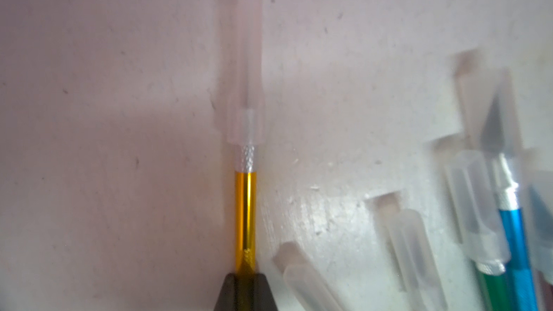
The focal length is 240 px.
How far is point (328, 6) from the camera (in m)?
0.07
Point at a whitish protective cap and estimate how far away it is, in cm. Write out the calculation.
Position in the image: (484, 240)
Edges: (459, 152), (490, 264)
Span in the image = sqrt((490 - 459)**2 + (264 - 152)**2) = 116 px
Actual span ~ 4.2 cm
Depth = focal length * actual span / span in the image = 240 * 4.2 / 116 = 8.7 cm
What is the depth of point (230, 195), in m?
0.09
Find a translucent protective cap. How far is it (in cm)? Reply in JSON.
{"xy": [245, 99], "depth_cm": 8.0}
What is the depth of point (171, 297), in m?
0.10
